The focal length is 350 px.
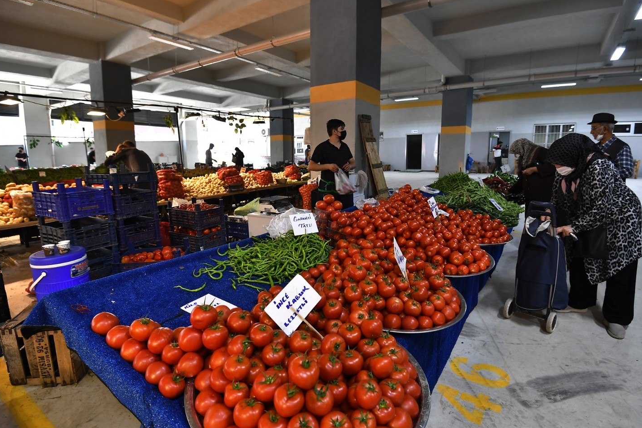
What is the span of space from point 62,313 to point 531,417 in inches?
111

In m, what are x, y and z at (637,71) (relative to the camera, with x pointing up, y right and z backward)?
(4.79, 10.64, -11.17)

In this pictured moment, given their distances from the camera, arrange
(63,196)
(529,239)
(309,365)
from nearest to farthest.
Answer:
1. (309,365)
2. (529,239)
3. (63,196)

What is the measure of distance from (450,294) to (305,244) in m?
1.06

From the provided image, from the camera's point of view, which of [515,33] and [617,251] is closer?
[617,251]

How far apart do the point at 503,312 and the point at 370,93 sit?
184 inches

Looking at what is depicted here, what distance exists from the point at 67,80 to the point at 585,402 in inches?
781

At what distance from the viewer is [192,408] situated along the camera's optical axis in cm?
115

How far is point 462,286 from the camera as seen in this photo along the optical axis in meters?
2.93

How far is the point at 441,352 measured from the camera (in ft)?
7.60

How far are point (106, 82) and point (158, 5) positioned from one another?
5.16m

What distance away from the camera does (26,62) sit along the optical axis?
14.6 meters

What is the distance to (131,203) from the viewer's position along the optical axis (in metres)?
4.61

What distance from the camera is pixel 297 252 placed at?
2388mm

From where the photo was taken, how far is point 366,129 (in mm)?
6480

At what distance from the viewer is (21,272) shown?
5.26m

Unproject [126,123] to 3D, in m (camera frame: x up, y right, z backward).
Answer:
(3.32, -7.16, -13.01)

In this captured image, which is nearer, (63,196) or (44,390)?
(44,390)

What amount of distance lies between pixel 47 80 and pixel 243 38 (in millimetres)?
11628

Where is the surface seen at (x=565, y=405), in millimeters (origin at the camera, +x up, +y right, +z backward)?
(-1300, 1670, -2308)

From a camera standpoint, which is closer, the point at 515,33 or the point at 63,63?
the point at 515,33

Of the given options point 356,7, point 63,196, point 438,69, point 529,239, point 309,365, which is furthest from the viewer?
point 438,69

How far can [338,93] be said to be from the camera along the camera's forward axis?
249 inches
